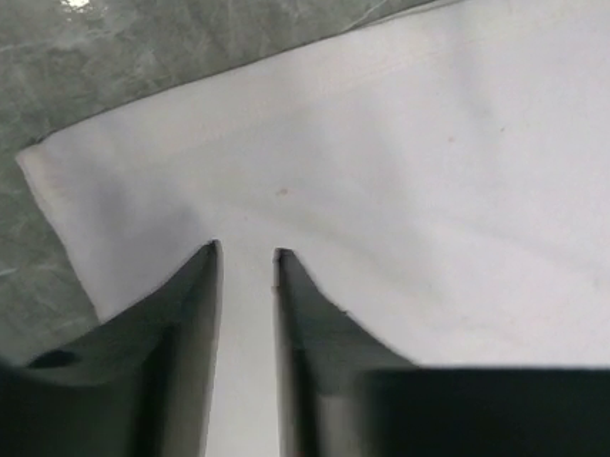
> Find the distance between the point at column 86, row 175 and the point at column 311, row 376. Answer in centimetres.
around 13 centimetres
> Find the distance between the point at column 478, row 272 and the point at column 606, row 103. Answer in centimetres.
around 11 centimetres
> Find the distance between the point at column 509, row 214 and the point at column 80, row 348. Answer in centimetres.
around 25 centimetres
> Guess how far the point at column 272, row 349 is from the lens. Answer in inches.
around 10 inches
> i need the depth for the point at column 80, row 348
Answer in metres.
around 0.08 metres
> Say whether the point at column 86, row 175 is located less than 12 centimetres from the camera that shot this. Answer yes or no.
no
